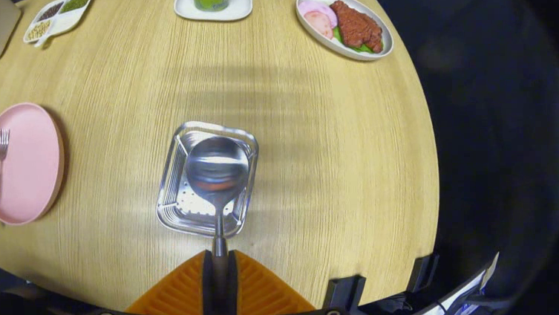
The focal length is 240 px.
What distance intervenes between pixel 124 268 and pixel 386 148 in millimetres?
415

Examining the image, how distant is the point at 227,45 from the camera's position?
1.089 feet

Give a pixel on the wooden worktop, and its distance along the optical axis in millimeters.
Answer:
[334, 160], 325 millimeters

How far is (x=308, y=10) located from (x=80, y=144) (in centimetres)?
45.3

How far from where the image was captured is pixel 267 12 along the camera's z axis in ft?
1.199

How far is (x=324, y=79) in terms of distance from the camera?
1.153 ft

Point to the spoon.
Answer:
(217,169)

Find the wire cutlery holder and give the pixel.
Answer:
[177,215]

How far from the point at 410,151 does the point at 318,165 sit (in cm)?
17.6

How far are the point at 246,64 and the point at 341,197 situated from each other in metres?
0.252

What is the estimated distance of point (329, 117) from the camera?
1.109 feet

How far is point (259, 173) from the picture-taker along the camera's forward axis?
0.299m

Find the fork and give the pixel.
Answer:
[2, 146]

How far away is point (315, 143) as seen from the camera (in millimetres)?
324

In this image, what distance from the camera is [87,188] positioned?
0.797 ft

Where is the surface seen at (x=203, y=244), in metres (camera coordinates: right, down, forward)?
(-0.087, 0.123, 0.268)

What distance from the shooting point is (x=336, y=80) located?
356mm

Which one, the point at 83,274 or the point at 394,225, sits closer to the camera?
the point at 83,274

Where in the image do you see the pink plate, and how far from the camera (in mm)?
(32, 163), 215 mm

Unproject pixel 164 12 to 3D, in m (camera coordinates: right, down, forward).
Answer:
(-0.187, -0.304, 0.327)

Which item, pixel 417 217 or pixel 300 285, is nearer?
pixel 300 285
